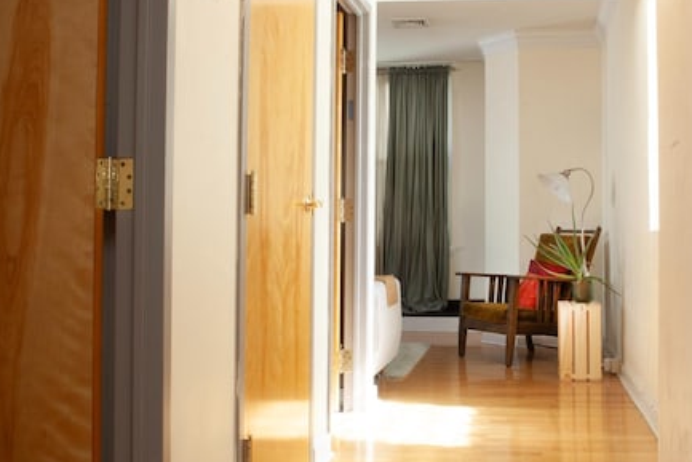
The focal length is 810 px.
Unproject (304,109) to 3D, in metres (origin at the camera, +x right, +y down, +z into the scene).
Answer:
(-0.15, -0.45, 2.99)

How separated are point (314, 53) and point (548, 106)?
377 cm

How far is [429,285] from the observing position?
7.44m

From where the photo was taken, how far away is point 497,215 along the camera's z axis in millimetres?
6791

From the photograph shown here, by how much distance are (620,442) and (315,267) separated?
1.56m

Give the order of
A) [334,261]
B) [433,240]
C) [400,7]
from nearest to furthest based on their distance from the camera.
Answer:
[334,261] < [400,7] < [433,240]

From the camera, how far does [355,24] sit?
413 centimetres

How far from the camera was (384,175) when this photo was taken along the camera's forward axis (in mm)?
7703

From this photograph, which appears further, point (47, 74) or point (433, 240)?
point (433, 240)

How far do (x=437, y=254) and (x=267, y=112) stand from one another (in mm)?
5045

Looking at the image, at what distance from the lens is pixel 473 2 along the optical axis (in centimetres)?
556

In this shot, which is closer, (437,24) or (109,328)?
(109,328)

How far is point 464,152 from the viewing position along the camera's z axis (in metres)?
7.60

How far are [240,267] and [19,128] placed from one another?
722mm

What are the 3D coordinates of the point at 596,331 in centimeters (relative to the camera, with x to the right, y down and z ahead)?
(155, 62, 492)

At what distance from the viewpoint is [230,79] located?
2.28 meters

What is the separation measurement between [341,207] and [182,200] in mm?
2005

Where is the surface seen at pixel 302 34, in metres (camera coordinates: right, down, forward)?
(-0.16, -0.72, 2.95)

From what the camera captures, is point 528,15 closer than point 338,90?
No

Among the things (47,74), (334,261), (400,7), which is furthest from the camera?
(400,7)

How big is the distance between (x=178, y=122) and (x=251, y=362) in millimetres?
842

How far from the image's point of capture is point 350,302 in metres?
4.06

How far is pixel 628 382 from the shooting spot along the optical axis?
4.67 meters
